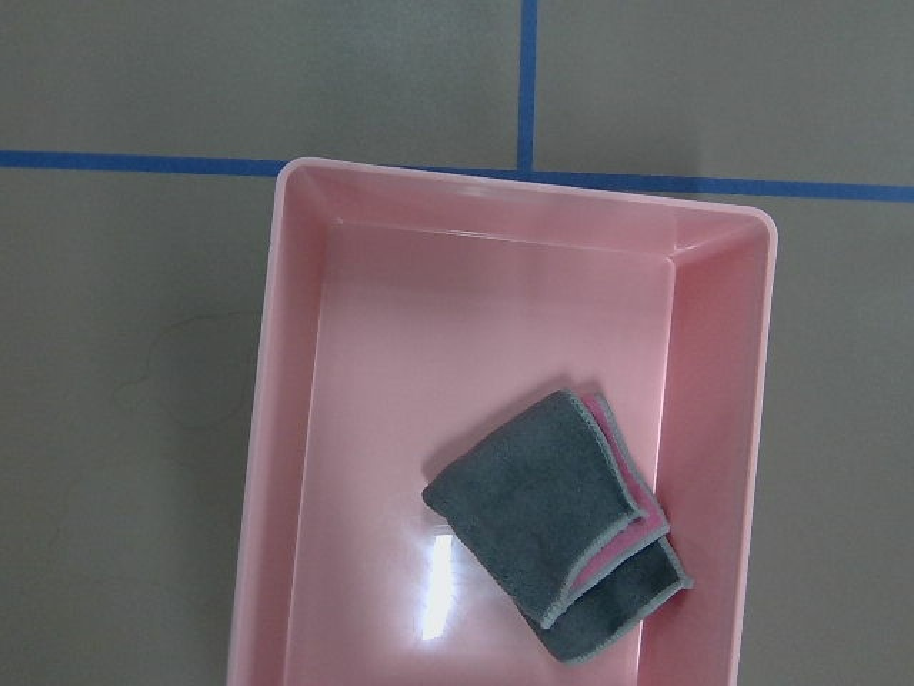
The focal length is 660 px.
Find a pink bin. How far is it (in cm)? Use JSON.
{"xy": [436, 300], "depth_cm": 41.7}
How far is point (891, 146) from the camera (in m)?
0.436
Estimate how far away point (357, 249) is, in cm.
41.4
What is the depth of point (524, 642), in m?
0.420
